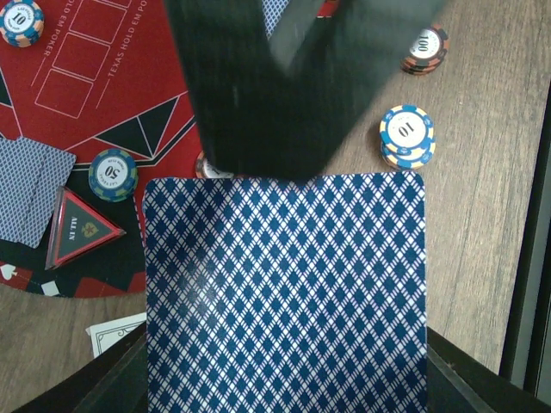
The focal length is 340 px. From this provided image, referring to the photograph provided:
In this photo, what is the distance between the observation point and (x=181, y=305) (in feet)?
0.237

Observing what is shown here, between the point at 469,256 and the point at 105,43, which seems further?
the point at 105,43

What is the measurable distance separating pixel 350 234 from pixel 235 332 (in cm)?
3.2

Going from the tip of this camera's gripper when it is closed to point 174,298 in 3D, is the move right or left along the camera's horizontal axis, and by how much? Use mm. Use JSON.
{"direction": "left", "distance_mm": 23}

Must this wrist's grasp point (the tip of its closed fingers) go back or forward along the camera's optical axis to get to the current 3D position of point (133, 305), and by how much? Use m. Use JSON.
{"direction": "forward", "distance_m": 0.176}

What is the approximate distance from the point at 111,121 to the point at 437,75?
27.9cm

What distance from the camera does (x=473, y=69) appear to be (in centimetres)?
27.4

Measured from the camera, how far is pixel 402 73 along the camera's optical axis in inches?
10.95

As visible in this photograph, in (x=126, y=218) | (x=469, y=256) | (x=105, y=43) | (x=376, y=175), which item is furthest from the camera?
(x=105, y=43)

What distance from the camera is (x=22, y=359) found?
273 mm

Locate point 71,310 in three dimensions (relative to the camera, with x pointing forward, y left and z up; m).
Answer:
(0.275, 0.171, -0.083)

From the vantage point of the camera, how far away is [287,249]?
2.82 inches

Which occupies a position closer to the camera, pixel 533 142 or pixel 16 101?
pixel 533 142

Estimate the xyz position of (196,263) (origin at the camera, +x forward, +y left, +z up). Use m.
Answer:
(0.073, 0.018, -0.012)

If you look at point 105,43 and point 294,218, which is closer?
point 294,218

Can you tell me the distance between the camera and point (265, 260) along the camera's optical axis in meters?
0.072

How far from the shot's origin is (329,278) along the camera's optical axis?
0.070 m

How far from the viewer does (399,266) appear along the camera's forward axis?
0.226 ft

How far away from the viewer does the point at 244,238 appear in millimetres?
72

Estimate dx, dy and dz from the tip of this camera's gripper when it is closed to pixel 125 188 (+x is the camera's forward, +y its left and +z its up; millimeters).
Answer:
(173, 123, 52)

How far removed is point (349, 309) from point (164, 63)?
0.292m

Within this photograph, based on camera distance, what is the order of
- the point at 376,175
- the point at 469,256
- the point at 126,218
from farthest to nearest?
the point at 126,218 → the point at 469,256 → the point at 376,175

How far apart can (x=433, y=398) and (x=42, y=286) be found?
1.023ft

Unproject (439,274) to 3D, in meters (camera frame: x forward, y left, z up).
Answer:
(0.256, -0.123, -0.050)

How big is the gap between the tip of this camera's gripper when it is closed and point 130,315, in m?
0.219

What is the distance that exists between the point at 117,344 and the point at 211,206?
0.036 meters

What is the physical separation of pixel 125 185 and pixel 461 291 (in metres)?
0.273
